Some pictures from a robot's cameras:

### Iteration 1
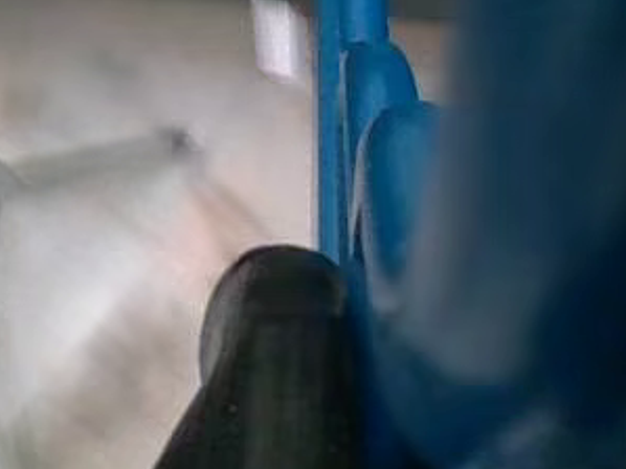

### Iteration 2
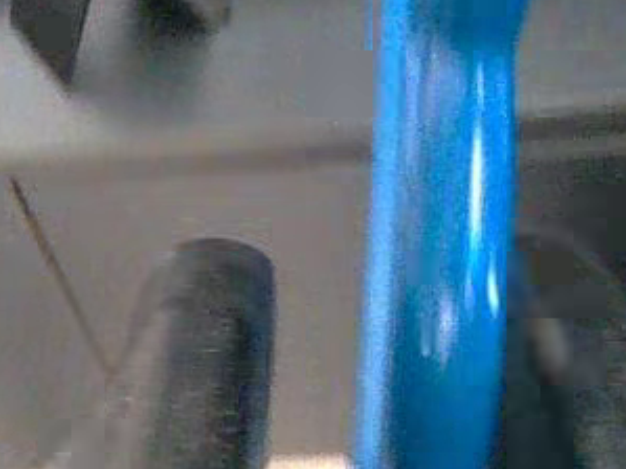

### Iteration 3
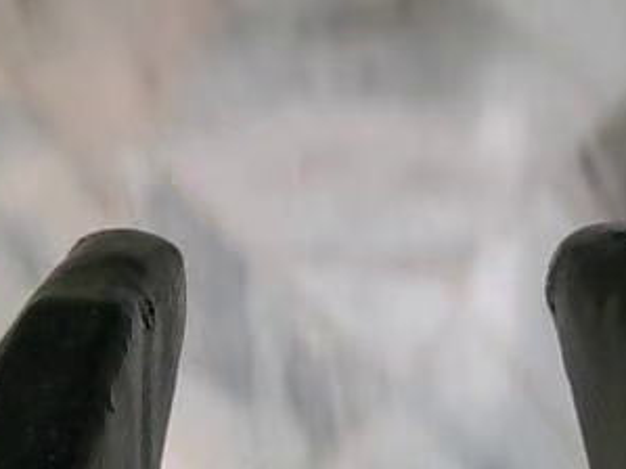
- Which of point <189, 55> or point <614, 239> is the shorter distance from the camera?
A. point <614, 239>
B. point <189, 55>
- A
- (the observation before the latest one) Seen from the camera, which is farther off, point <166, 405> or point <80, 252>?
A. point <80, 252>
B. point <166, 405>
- A
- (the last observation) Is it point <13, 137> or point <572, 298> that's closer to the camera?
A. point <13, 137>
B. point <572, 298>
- B
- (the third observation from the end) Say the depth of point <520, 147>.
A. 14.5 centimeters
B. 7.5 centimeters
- B
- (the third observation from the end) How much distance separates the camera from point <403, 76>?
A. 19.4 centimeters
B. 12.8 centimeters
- B
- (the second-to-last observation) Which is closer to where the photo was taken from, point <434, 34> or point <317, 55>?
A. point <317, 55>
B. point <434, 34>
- B
